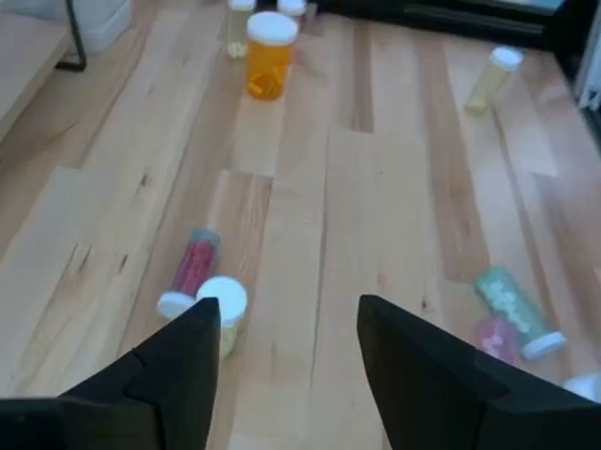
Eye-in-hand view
Query: After swapping the small white-capped bottle seen at (505, 57) with the yellow bottle seen at (274, 31), is the yellow bottle seen at (274, 31) on the right or left side of the small white-capped bottle seen at (505, 57), as seen by the camera?
Result: right
Query: Should someone push the small white-capped bottle seen at (505, 57) leftward, as the camera sees it, to bring it within the gripper's reach?
Result: yes
